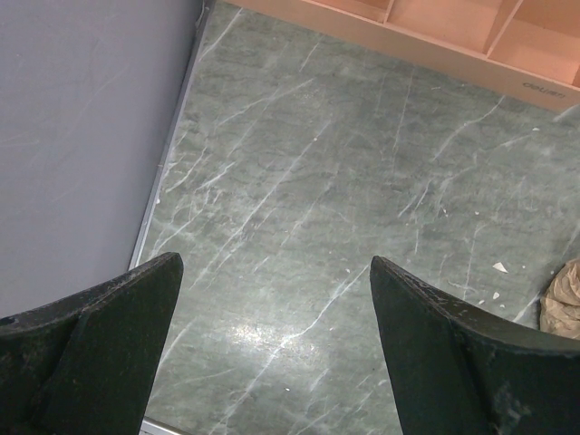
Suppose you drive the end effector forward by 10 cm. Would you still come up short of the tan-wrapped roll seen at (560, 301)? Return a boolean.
false

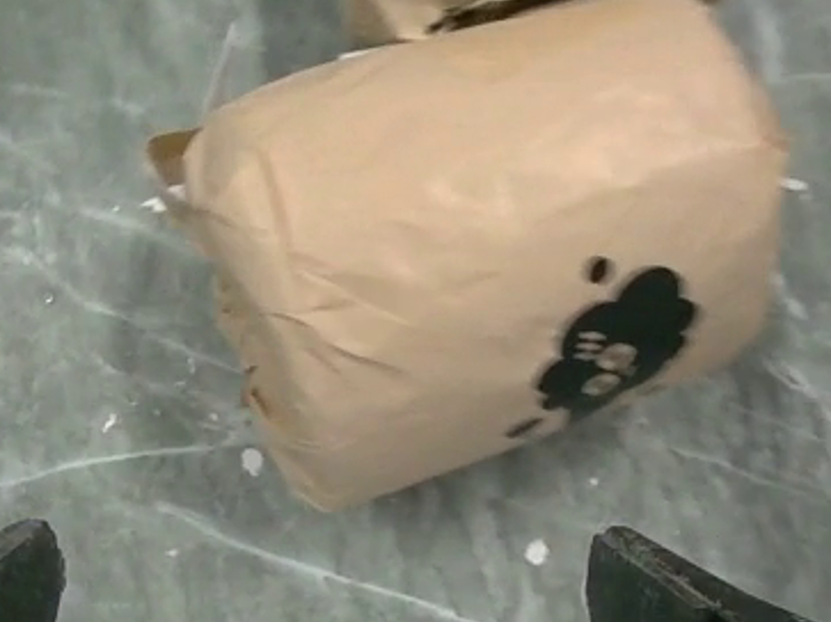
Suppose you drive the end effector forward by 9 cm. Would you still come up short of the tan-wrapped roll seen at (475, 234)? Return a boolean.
false

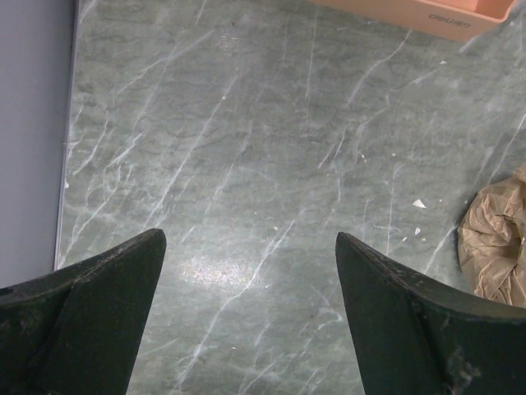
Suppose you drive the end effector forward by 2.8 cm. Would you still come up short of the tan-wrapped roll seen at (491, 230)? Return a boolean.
true

